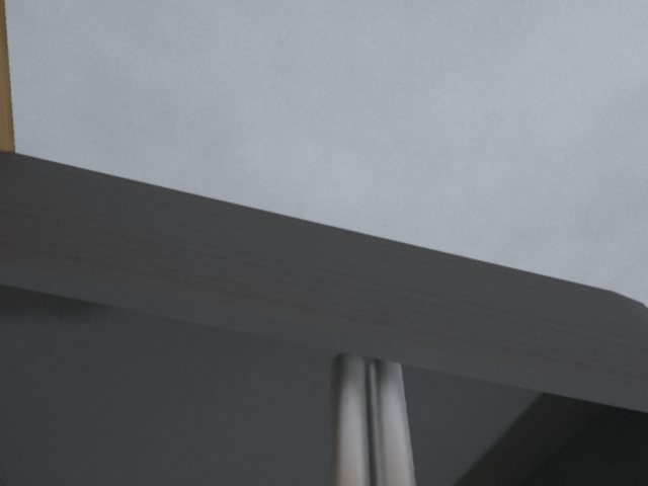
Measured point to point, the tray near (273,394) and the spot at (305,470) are 7 cm apart.
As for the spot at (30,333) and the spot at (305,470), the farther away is the spot at (305,470).
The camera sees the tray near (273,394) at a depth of 21 cm.
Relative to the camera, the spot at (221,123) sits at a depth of 14 cm.
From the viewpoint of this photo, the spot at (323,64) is 12 cm away.
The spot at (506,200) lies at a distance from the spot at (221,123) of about 9 cm.
